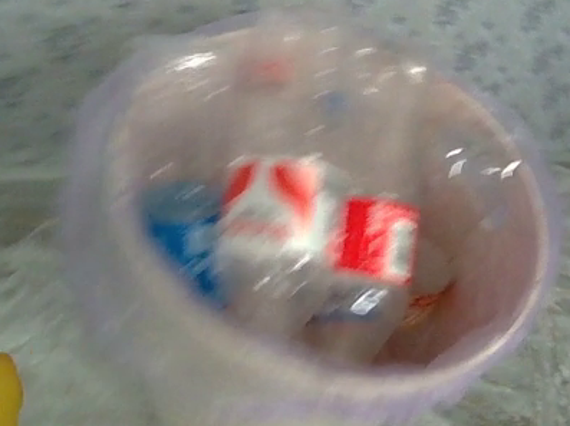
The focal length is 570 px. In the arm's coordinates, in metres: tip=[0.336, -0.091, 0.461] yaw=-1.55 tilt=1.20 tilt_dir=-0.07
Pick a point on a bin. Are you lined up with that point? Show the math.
Bin: pixel (523, 256)
Going straight down, the gripper lands: below the image
Gap right in the image ≈ 0.170 m
Gap up in the image ≈ 0.150 m
Image right, in the arm's axes = (cos(yaw), sin(yaw)) = (cos(-1.55), sin(-1.55)) = (0.021, -1.000)
Image up, in the arm's axes = (-sin(yaw), cos(yaw)) = (1.000, 0.021)
Move = gap right · image right + gap up · image up = 0.170 · (0.021, -1.000) + 0.150 · (1.000, 0.021) = (0.154, -0.167) m
New position = tip + move = (0.336, -0.091) + (0.154, -0.167) = (0.490, -0.258) m
Length of the move = √(0.154² + (-0.167)²) = 0.227 m
Lined up (within 0.02 m)? 0.227 ≥ 0.02, so no
